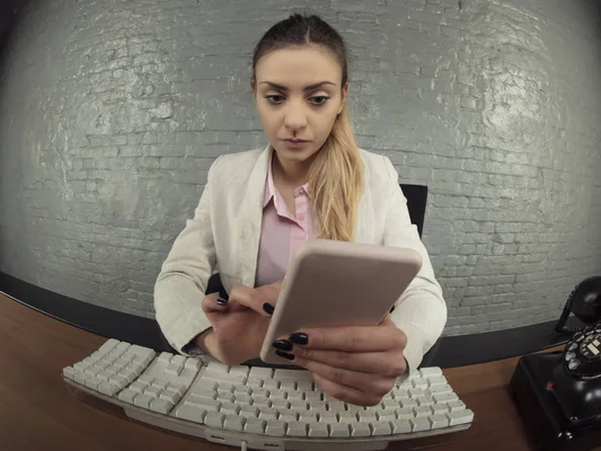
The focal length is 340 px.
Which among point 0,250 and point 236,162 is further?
point 0,250

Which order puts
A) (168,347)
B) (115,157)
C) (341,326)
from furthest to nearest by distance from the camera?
(168,347), (115,157), (341,326)

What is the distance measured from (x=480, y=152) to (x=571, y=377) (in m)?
0.34

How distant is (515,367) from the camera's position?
0.51 metres

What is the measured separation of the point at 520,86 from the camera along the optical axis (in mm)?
366

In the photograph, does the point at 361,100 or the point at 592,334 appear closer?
the point at 361,100

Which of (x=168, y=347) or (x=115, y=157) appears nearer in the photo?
(x=115, y=157)

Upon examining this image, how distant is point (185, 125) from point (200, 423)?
317 millimetres

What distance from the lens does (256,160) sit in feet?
1.12

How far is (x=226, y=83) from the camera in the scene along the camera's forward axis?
0.33m

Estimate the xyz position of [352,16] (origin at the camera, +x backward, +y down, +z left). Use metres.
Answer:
(-0.33, -0.20, -0.05)

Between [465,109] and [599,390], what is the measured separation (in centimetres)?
41

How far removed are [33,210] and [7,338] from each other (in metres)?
0.20

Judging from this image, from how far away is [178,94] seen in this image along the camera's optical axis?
0.33m

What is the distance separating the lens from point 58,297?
0.43 m

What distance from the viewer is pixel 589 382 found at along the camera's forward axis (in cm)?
44

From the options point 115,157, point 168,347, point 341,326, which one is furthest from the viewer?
point 168,347

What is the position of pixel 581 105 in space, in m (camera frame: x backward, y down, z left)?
(-0.39, -0.14, -0.33)

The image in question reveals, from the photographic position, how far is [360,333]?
0.30 m

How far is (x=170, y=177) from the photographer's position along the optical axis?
1.14ft

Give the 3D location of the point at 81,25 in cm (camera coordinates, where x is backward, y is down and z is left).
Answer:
(-37, -21, 23)

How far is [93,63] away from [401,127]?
32 centimetres

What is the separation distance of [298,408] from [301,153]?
0.94 ft
